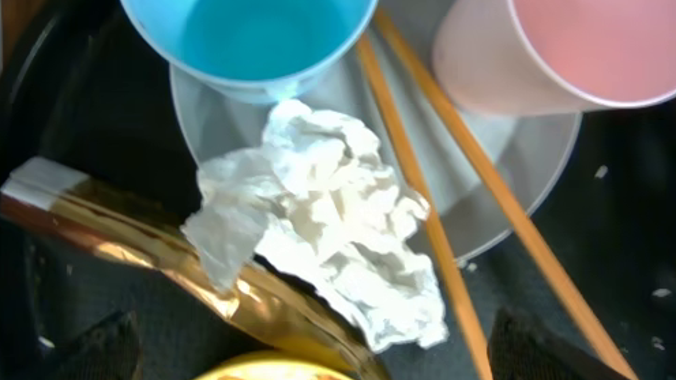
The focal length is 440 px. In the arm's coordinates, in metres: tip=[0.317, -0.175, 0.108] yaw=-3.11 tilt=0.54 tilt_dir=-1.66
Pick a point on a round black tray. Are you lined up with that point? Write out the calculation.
Round black tray: at (639, 228)
Going straight down, the gripper lands at: (301, 277)
Offset right in the image ≈ 0.174 m
Offset up in the image ≈ 0.019 m
Image right, in the arm's axes = (cos(yaw), sin(yaw)) = (cos(-3.11), sin(-3.11)) = (-1.000, -0.032)
Image up, in the arm's axes = (-sin(yaw), cos(yaw)) = (0.032, -1.000)
Move = offset right * image right + offset up * image up = 0.174 * (-1.000, -0.032) + 0.019 * (0.032, -1.000) = (-0.173, -0.025) m
Goal = tip + move = (0.317, -0.175) + (-0.173, -0.025) = (0.144, -0.200) m
Length of the move = sqrt((-0.173)^2 + (-0.025)^2) = 0.175 m
Lined up (within 0.02 m)? 0.175 >= 0.02, so no
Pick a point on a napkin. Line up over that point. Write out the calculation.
Napkin: at (310, 206)
Going straight down, the gripper lands at: (301, 277)
Offset right in the image ≈ 0.003 m
Offset up in the image ≈ 0.028 m
Image right, in the arm's axes = (cos(yaw), sin(yaw)) = (cos(-3.11), sin(-3.11)) = (-1.000, -0.032)
Image up, in the arm's axes = (-sin(yaw), cos(yaw)) = (0.032, -1.000)
Move = offset right * image right + offset up * image up = 0.003 * (-1.000, -0.032) + 0.028 * (0.032, -1.000) = (-0.002, -0.028) m
Goal = tip + move = (0.317, -0.175) + (-0.002, -0.028) = (0.315, -0.203) m
Length of the move = sqrt((-0.002)^2 + (-0.028)^2) = 0.028 m
Lined up to begin with (within 0.02 m)? 0.028 >= 0.02, so no
